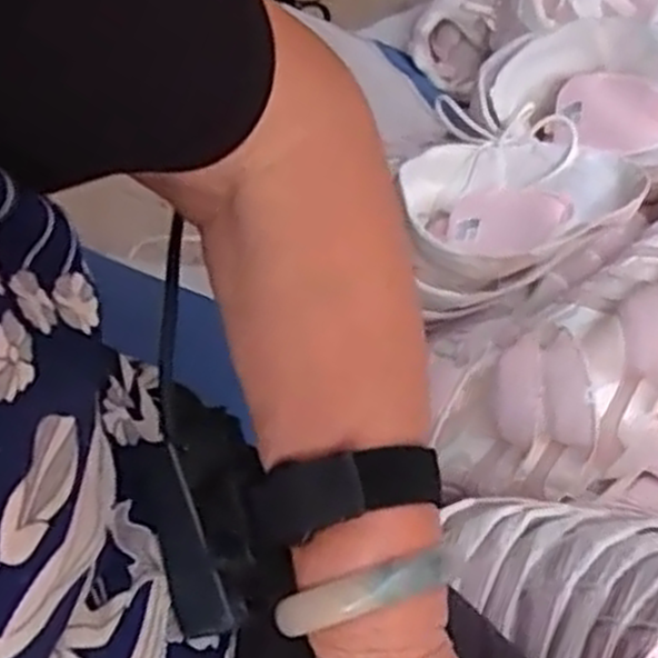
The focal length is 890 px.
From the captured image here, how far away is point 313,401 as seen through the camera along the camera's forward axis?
302 millimetres

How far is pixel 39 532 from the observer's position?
24.2 centimetres

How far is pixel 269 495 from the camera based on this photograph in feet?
1.006

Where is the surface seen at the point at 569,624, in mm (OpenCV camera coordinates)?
(120, 147, 430)

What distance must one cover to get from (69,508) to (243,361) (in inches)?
3.21

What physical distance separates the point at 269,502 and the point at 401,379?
0.061m

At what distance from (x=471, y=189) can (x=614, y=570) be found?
41.5cm

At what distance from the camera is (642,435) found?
60.3cm

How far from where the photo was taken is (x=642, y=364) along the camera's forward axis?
561mm

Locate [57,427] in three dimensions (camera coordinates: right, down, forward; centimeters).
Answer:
(-7.1, 2.6, 25.1)

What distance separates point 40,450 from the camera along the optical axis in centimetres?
24.5

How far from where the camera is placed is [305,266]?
0.304m

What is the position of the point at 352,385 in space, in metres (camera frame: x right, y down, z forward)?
(0.009, 0.019, 0.300)

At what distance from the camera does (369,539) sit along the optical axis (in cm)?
29.1

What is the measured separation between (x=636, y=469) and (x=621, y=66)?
34.5 centimetres

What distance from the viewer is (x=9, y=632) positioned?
0.239m
